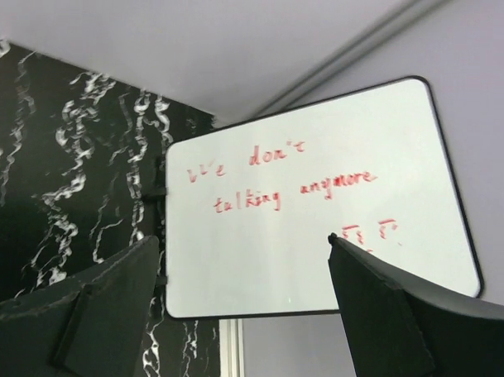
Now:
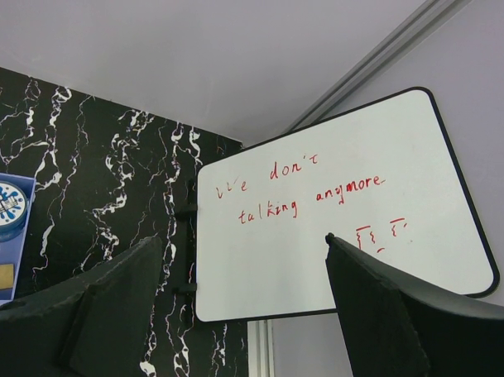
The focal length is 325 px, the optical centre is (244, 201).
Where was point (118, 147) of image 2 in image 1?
[71, 119]
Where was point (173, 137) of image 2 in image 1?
[136, 108]
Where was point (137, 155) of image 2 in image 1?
[95, 129]
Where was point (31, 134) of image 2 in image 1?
out of view
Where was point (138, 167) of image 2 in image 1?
[96, 143]
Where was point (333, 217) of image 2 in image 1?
[319, 213]
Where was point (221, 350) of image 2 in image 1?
[192, 343]
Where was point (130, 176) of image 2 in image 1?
[87, 154]
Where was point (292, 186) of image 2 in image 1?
[275, 175]
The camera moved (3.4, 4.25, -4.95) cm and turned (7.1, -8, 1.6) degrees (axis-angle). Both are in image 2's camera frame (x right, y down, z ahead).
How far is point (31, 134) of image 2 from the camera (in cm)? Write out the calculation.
In image 1: out of view, so can't triangulate
Depth ~ 53.0 cm
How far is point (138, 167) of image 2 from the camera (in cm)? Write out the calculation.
In image 1: (96, 143)
Lens distortion: small
With the camera's turn undone = (96, 143) rotated by (-7.1, 8, -1.6) degrees = (148, 189)
Parallax in y = 189 - 167 = 22 px
Pixels from centre = 189 - 201 = -12 px
Depth = (focal length * move down - pixels from centre * move ahead) / parallax = (325 * 4.25 - (-12) * (-4.95)) / 22 = (1381.25 - 59.4) / 22 = 1321.85 / 22 = 60.1 cm
